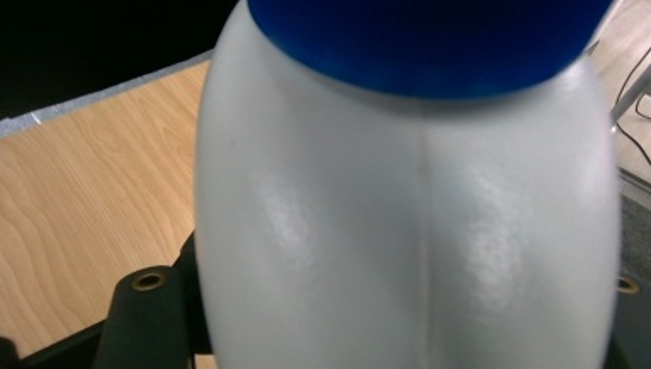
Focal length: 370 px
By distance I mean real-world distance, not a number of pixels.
Straight-line distance, the spot at pixel x=128, y=213 to the spot at pixel x=160, y=164?
7.1 cm
Hey, which is nearer the camera, the spot at pixel x=141, y=257 or the spot at pixel x=196, y=92?
The spot at pixel x=141, y=257
I want to know how far the spot at pixel x=646, y=148 is from the camera.
135.6 cm
